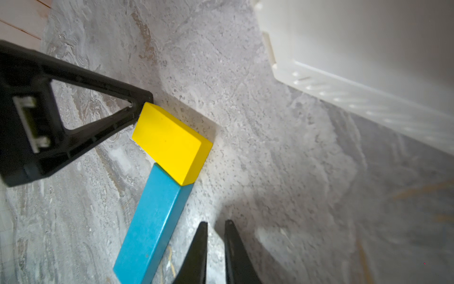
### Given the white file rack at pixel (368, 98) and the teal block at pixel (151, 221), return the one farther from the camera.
the teal block

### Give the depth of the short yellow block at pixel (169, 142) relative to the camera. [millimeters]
104 millimeters

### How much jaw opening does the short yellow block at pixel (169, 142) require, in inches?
1.2 inches

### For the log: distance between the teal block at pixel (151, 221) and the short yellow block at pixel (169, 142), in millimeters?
51 millimeters

